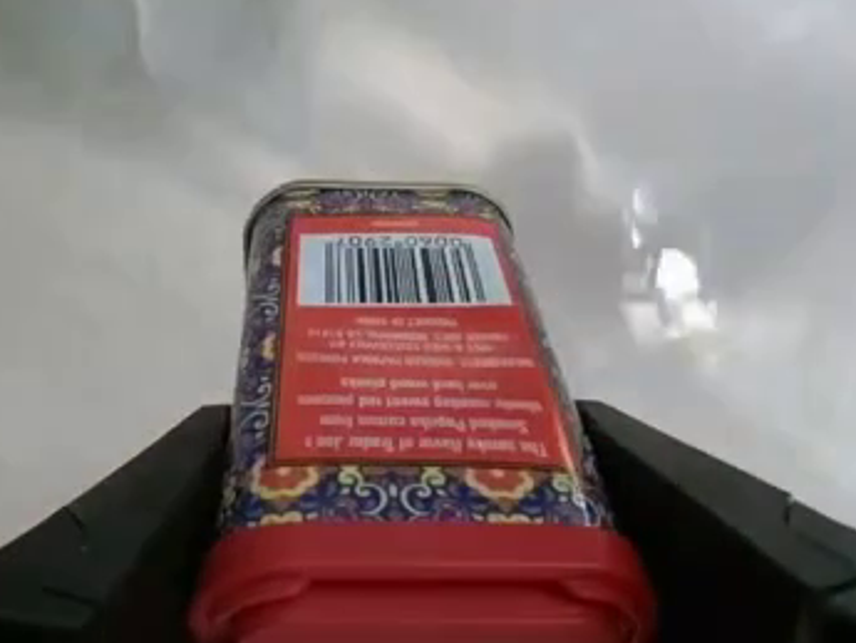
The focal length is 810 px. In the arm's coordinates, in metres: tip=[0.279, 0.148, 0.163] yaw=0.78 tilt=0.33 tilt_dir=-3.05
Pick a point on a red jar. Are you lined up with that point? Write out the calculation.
Red jar: pixel (413, 388)
Where the gripper would land: (412, 437)
Error right in the image ≈ 0.003 m
Error up in the image ≈ 0.012 m
Image right, in the arm's axes = (cos(yaw), sin(yaw)) = (cos(0.78), sin(0.78)) = (0.711, 0.703)
Image up, in the arm's axes = (-sin(yaw), cos(yaw)) = (-0.703, 0.711)
Move = error right × image right + error up × image up = 0.003 × (0.711, 0.703) + 0.012 × (-0.703, 0.711) = (-0.006, 0.011) m
Goal = tip + move = (0.279, 0.148) + (-0.006, 0.011) = (0.273, 0.159) m
Length of the move = √((-0.006)² + 0.011²) = 0.013 m
Lined up (within 0.02 m)? 0.013 < 0.02, so yes
